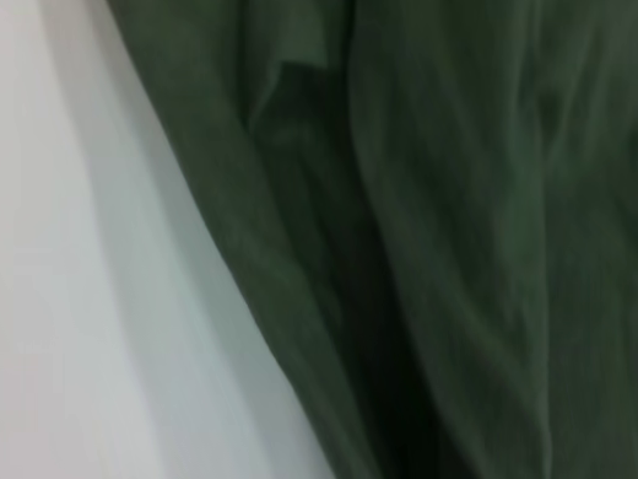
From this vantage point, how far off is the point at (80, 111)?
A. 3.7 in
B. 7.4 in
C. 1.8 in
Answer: B.
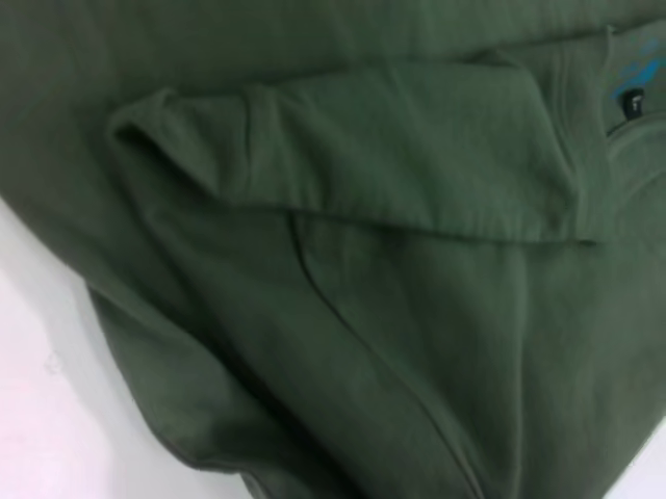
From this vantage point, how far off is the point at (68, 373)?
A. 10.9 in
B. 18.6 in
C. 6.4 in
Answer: C.
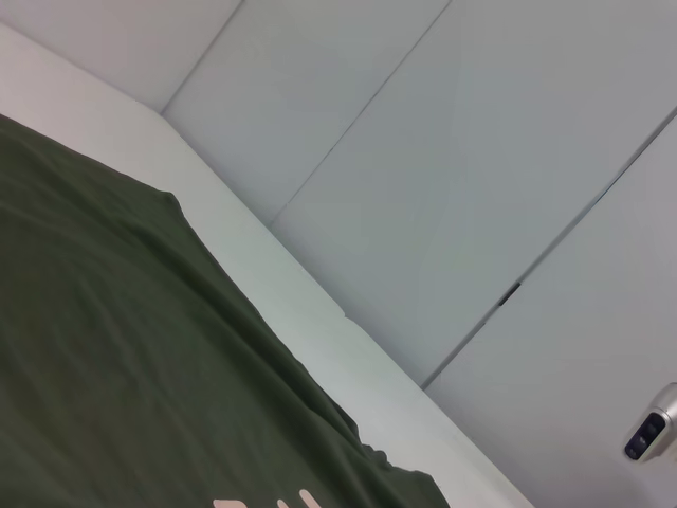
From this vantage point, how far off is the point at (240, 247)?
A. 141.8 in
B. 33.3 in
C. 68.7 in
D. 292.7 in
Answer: B.
